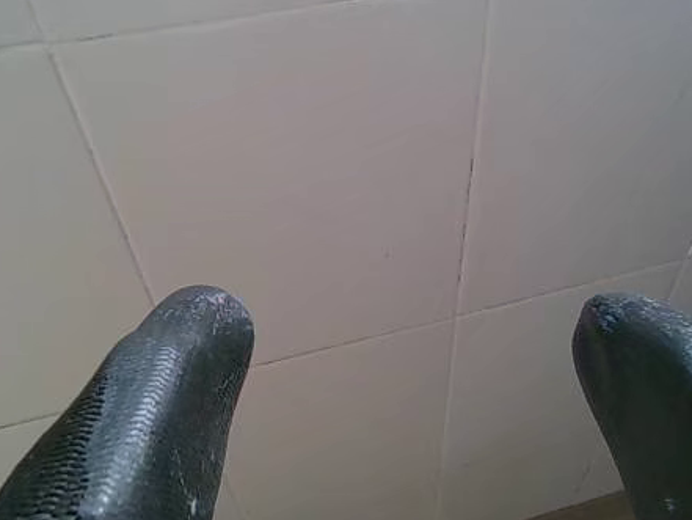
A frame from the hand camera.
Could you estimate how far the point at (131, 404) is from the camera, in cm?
Roughly 6.7 cm
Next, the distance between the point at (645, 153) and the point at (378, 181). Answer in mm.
Roughly 171 mm
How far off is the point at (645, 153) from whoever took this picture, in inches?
Roughly 15.0 in
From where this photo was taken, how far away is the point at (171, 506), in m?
Roughly 0.065 m
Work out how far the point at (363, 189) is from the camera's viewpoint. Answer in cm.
Roughly 34.9 cm
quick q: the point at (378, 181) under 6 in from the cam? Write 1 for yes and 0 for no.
0
